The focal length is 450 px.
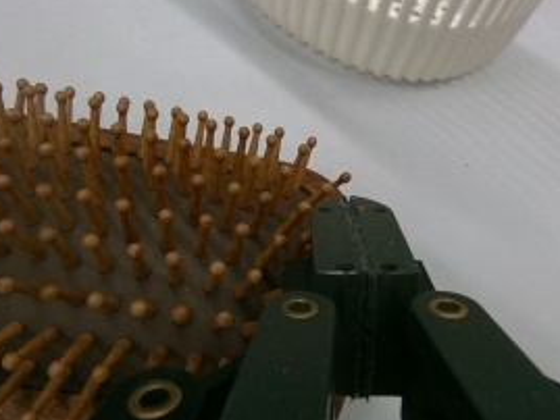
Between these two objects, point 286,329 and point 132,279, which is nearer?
point 286,329

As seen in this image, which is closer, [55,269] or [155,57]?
[55,269]

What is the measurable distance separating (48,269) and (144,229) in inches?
0.77

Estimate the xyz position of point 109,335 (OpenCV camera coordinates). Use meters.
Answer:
(-0.032, 0.024, 0.087)

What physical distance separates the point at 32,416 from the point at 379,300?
0.059 m

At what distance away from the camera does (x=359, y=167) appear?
0.163 m

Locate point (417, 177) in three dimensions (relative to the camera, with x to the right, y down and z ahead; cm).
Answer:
(5.1, -1.2, 16.3)

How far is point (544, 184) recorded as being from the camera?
170mm

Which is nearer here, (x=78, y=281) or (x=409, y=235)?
(x=78, y=281)

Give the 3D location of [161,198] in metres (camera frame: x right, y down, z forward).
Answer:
(-0.025, -0.003, 0.100)

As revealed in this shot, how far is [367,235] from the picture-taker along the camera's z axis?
8.8cm

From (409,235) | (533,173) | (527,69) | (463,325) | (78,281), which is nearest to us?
(463,325)

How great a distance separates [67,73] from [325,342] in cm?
15.2

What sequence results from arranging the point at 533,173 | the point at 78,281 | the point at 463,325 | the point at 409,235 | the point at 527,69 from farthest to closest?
the point at 527,69, the point at 533,173, the point at 409,235, the point at 78,281, the point at 463,325

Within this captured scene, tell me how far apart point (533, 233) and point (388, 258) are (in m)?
0.106

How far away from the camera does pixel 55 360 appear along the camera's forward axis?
0.084m

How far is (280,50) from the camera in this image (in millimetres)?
190

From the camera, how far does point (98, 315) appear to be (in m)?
0.088

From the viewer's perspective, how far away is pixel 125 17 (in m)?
0.189

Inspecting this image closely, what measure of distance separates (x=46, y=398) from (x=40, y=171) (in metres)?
0.049

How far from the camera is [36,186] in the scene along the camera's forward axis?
3.86 inches

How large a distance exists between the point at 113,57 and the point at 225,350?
13.3cm

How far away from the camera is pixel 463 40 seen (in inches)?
6.63
